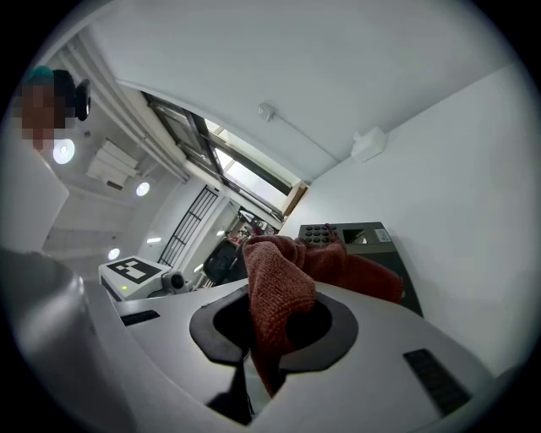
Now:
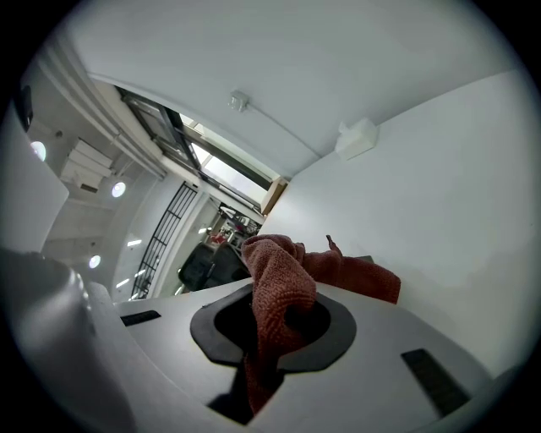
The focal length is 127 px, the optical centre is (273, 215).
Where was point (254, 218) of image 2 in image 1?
[272, 223]
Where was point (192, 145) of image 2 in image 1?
[216, 150]
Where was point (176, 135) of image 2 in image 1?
[201, 141]
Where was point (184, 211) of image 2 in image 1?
[205, 213]
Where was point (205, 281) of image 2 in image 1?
[226, 274]
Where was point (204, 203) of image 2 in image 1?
[224, 206]
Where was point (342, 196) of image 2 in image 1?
[357, 192]
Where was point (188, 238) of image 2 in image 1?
[206, 238]
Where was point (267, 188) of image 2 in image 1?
[287, 193]
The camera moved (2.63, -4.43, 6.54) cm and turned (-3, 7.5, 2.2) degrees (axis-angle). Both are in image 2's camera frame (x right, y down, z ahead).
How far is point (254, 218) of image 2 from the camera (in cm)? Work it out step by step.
In image 1: (272, 223)
Lens distortion: small
Without the rotation = (272, 223) rotated by (3, -7.5, -2.2) degrees = (255, 217)
Disparity in x = 255 - 254 = 1 px, too small to triangulate
Depth: about 361.4 cm
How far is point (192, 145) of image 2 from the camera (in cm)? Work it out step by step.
In image 1: (216, 150)
Lens distortion: too large to triangulate
Depth: about 202.5 cm
